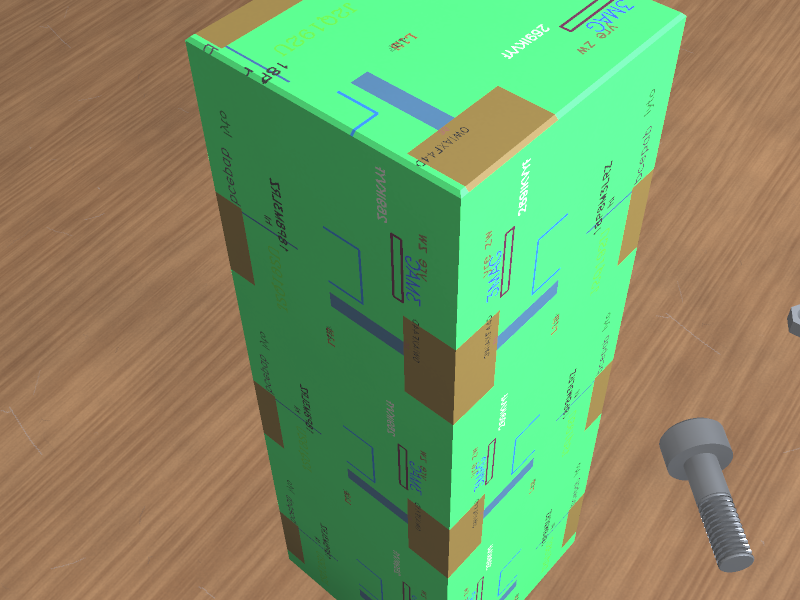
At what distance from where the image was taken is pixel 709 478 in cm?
35.0

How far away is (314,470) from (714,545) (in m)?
0.140

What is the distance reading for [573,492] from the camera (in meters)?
0.319

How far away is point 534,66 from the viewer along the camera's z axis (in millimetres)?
190

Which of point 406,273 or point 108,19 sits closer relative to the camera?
point 406,273

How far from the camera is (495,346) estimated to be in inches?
8.30

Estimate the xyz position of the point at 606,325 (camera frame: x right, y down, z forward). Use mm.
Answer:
(51, 6, 260)

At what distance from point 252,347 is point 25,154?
28.1cm

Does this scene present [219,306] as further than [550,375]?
Yes

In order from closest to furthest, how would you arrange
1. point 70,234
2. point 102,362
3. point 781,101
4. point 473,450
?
point 473,450
point 102,362
point 70,234
point 781,101

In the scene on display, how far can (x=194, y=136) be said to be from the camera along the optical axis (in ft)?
1.643

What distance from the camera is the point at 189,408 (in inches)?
15.51

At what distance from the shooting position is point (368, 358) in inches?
8.80

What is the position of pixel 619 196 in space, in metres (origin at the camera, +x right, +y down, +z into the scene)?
(0.047, -0.022, 0.222)

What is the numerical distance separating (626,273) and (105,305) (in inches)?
9.83

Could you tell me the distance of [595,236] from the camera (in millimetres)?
223

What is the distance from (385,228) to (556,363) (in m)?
0.074

